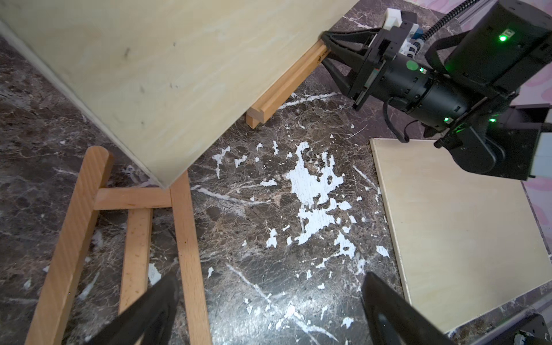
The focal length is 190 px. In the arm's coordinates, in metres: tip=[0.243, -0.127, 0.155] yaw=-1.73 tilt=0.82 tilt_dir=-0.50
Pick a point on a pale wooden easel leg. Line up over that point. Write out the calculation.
Pale wooden easel leg: at (49, 322)
Spot straight below the gripper: (227, 254)
Error right in the image ≈ -0.140 m
Error up in the image ≈ -0.041 m
Image right, in the arm's axes = (cos(yaw), sin(yaw)) = (cos(-1.73), sin(-1.73)) = (-0.159, -0.987)
Image up, in the arm's axes = (-sin(yaw), cos(yaw)) = (0.987, -0.159)
Move = error right · image right + error up · image up = -0.140 · (-0.159, -0.987) + (-0.041) · (0.987, -0.159) = (-0.018, 0.145) m
New position = tip + move = (0.243, -0.127) + (-0.018, 0.145) = (0.225, 0.018) m
Distance to move = √((-0.018)² + 0.145²) = 0.146 m
Lined up to begin with (within 0.02 m)? 0.146 ≥ 0.02, so no
